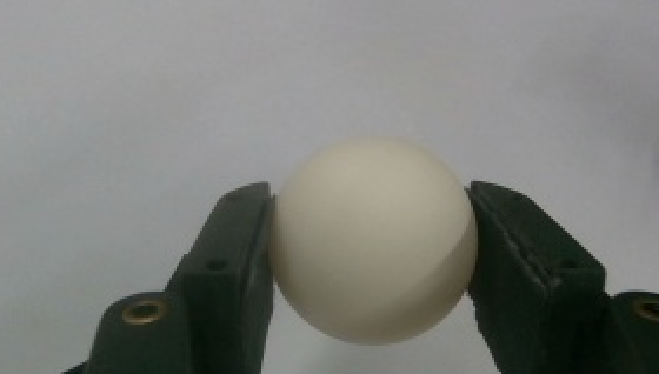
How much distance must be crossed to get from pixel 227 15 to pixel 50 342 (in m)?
0.196

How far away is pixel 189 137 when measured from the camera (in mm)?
229

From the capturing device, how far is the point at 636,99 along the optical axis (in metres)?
0.329

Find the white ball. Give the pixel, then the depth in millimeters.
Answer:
[375,238], 84 millimeters

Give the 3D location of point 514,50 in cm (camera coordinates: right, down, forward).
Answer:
(11.9, -8.8, 33.3)

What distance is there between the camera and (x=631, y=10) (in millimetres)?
405

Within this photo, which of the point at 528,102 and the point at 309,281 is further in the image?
the point at 528,102

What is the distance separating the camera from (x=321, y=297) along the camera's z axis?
0.089 m

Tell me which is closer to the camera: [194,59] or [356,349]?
[356,349]

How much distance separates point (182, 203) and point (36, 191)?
0.055 m

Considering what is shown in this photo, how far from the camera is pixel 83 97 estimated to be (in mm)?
229

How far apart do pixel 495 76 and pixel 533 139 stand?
5.1 centimetres

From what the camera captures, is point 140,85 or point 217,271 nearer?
point 217,271

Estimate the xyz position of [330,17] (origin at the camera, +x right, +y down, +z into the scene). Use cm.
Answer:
(0.1, -10.2, 30.9)

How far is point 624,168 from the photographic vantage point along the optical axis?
285 millimetres

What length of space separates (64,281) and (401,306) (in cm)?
13.9

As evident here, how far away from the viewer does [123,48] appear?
254 millimetres

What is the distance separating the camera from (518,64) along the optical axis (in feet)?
1.063
